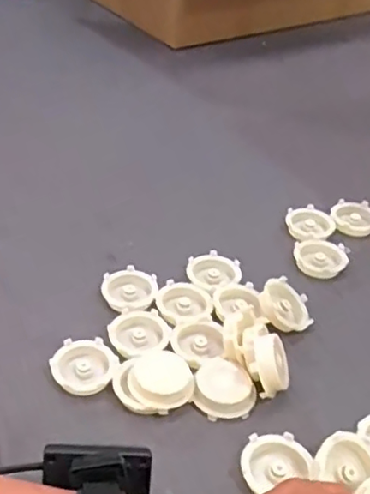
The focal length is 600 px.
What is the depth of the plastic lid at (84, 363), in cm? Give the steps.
Edges: (48, 364), (120, 364)
Real span ≈ 6.6 cm
Span in the image = 120 - 48 = 72 px
Distance = focal length · real span / span in the image = 600 · 6.6 / 72 = 55.0 cm
